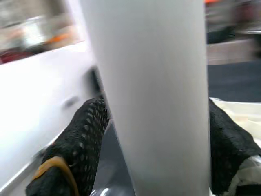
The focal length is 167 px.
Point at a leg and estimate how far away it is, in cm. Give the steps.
Position in the image: (151, 93)
Endpoints: (107, 99), (208, 95)
Apparent span = sqrt((208 - 107)^2 + (99 - 95)^2) = 101 px
Actual span ≈ 3.5 cm
Depth = focal length * actual span / apparent span = 167 * 3.5 / 101 = 5.8 cm
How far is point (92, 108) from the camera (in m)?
0.078
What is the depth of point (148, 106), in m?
0.055
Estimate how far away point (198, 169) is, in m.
0.060
